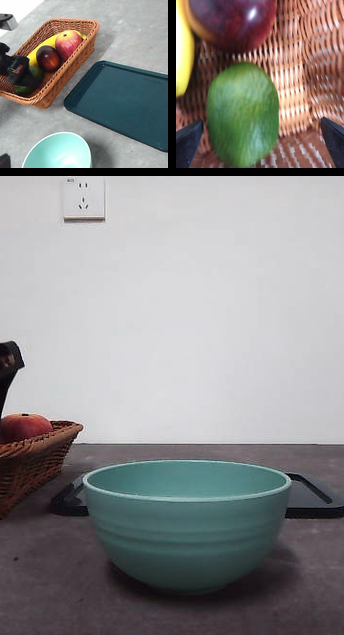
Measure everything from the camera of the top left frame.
The red-orange fruit at (68, 41) lies at roughly 21.0 inches from the camera.
The physical width of the red-orange fruit at (68, 41) comes out to 2.6 inches.
